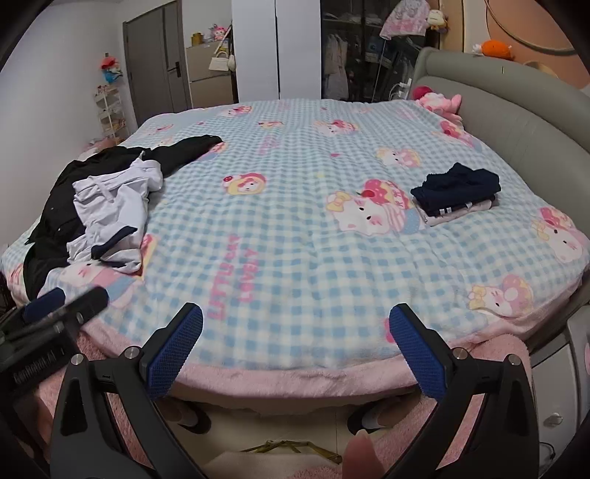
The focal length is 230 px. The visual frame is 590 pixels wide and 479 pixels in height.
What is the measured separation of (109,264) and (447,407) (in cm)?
47.4

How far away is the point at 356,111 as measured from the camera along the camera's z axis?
105.6 cm

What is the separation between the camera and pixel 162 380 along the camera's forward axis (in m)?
0.063

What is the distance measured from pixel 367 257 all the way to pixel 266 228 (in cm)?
18.9

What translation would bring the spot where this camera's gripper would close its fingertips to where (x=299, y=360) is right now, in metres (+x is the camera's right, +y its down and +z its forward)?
(0.006, 0.111, 0.122)

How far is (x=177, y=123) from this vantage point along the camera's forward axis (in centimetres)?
109.7

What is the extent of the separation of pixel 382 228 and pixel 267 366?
30.7 centimetres

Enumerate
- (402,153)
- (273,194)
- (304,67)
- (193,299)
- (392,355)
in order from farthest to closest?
(304,67) > (402,153) > (273,194) > (193,299) > (392,355)

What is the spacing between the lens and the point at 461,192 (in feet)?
1.317

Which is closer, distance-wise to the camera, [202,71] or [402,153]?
[402,153]

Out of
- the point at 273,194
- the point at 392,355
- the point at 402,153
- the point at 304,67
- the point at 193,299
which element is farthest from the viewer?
the point at 304,67

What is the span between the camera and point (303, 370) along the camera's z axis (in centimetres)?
24.6

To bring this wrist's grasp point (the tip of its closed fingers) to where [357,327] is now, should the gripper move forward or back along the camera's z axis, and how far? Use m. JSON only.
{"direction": "forward", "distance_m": 0.137}

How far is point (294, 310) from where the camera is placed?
0.975 ft

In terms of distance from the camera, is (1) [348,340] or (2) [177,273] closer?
(1) [348,340]

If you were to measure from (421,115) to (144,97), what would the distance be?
3076mm

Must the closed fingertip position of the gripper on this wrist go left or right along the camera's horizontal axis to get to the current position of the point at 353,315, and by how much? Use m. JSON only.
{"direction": "right", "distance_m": 0.076}

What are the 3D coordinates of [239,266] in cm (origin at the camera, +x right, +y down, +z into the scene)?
(-8.6, 4.2, 35.6)

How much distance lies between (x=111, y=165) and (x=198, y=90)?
188.4cm

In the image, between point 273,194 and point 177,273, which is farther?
point 273,194

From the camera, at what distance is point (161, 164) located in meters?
0.607

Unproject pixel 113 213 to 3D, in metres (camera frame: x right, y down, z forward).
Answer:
(-0.416, -0.063, 0.400)

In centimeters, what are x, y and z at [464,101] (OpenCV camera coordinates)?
(80.4, -65.9, 69.2)

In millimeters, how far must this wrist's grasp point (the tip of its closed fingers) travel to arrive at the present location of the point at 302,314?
174

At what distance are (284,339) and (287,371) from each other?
0.042 meters

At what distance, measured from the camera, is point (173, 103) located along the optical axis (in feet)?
7.082

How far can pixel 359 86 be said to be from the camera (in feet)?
5.659
